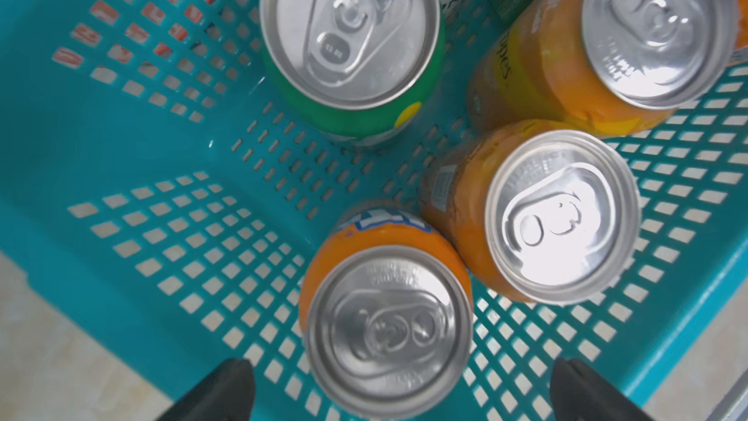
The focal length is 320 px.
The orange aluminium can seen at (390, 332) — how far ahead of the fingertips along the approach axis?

0.9 cm

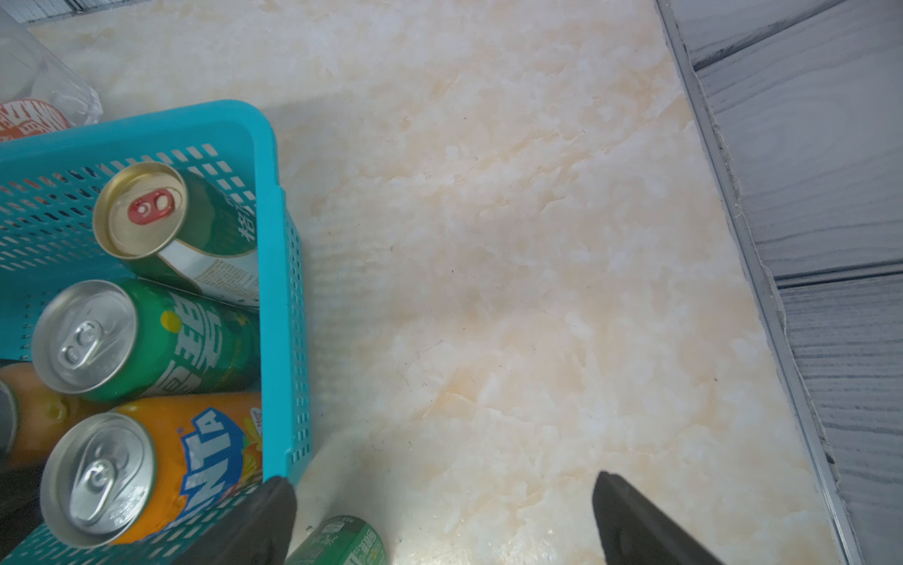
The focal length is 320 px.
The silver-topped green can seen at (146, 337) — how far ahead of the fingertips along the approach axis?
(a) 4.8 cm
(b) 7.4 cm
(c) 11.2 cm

b

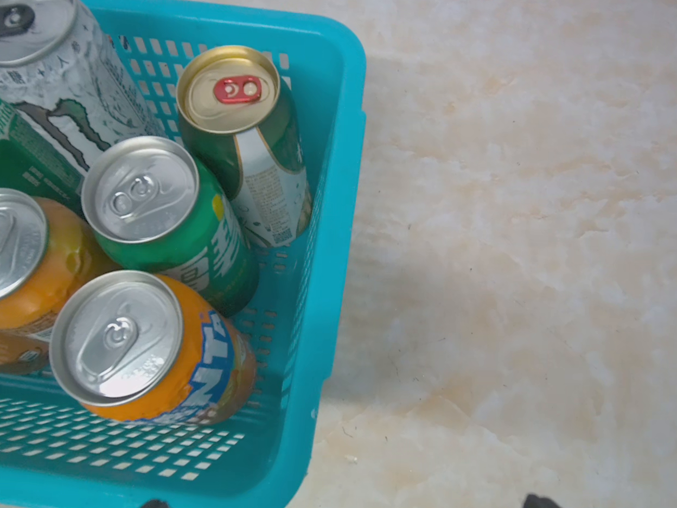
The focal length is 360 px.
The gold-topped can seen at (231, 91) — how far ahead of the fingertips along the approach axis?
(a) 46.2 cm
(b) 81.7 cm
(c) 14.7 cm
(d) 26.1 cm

c

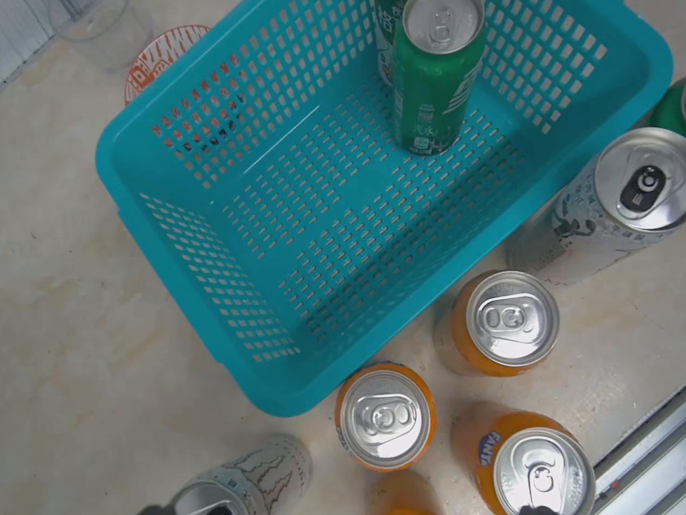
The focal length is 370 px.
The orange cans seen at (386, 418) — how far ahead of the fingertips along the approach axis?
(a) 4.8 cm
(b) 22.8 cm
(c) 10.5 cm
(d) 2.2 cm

c

